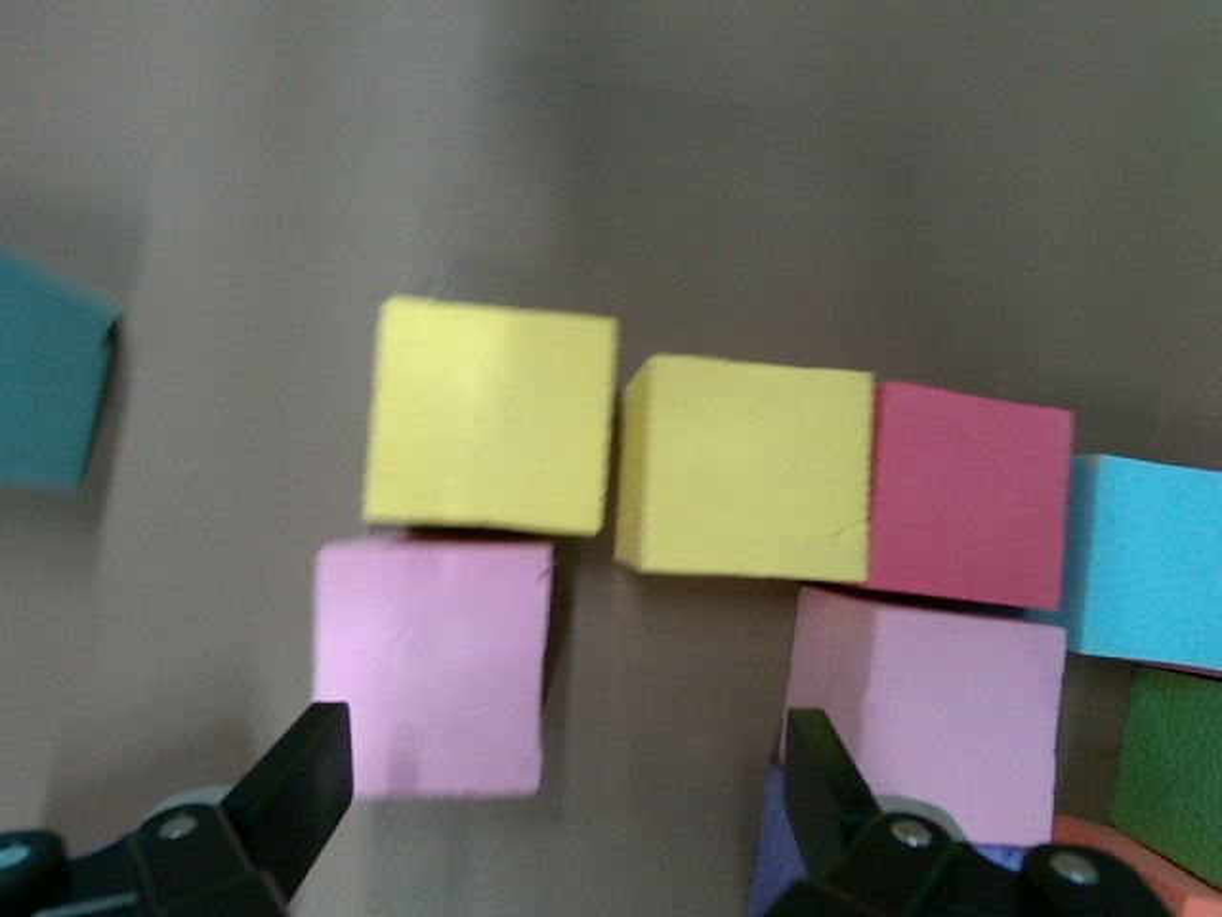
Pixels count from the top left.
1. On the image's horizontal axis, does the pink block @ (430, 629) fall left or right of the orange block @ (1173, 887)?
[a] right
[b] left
[b] left
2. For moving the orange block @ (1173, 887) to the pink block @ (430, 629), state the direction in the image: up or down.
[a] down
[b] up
[b] up
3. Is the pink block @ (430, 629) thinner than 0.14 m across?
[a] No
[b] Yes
[b] Yes
